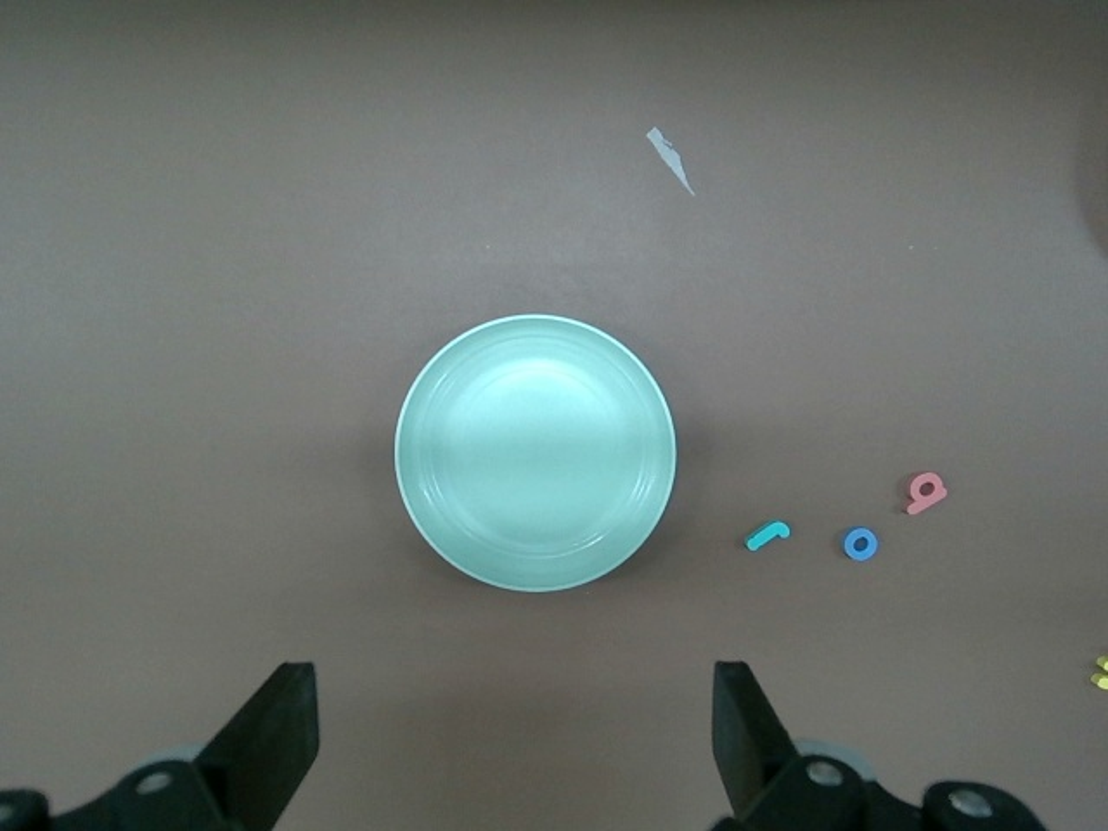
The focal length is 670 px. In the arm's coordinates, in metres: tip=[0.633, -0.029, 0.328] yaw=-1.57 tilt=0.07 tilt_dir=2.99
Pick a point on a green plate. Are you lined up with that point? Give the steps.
Green plate: pixel (537, 449)
Going straight down, the gripper lands at: (550, 438)
Offset right in the picture ≈ -0.009 m
Offset up in the picture ≈ -0.008 m
Picture right, in the arm's axes = (cos(yaw), sin(yaw)) = (cos(-1.57), sin(-1.57)) = (0.001, -1.000)
Picture up, in the arm's axes = (-sin(yaw), cos(yaw)) = (1.000, 0.001)
Move = offset right × picture right + offset up × picture up = -0.009 × (0.001, -1.000) + (-0.008) × (1.000, 0.001) = (-0.008, 0.009) m
Goal = tip + move = (0.633, -0.029) + (-0.008, 0.009) = (0.625, -0.020) m
Distance to move = √((-0.008)² + 0.009²) = 0.012 m
Lined up (within 0.02 m)? 0.012 < 0.02, so yes
